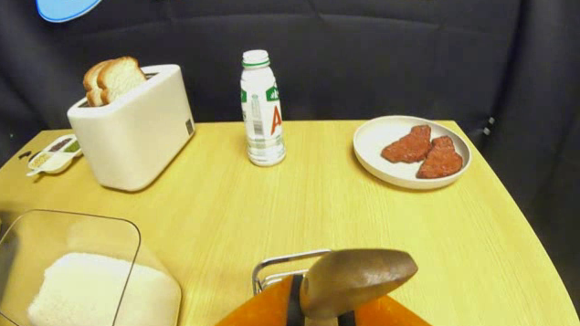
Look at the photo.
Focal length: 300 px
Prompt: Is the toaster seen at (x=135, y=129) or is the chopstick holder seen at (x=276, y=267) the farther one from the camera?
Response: The toaster

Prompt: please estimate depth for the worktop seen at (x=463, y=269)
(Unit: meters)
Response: 0.280 m

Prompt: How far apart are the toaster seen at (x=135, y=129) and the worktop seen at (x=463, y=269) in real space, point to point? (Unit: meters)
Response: 0.503 m

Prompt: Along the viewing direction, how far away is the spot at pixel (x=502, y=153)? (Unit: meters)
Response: 0.723 m

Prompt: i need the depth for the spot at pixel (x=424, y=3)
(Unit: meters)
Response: 0.557 m

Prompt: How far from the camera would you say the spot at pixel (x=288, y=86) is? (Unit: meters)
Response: 0.706 m

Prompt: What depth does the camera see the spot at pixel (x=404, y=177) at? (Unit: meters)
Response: 0.408 m

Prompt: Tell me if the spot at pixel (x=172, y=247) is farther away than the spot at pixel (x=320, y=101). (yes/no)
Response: No

